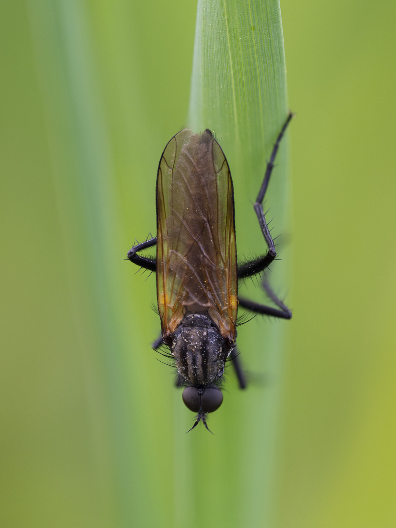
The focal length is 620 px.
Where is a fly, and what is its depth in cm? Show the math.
Location: (201, 264)
Endpoints: (199, 134), (207, 427)
Size in pixels = sqrt((207 - 199)**2 + (427 - 134)**2) = 293 px
Physical size ~ 1.4 cm
Distance from the camera = focal length * physical size / size in pixels = 620 * 1.4 / 293 = 3.0 cm
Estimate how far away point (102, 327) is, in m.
0.025
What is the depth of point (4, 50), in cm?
3.1
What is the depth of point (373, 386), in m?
0.030
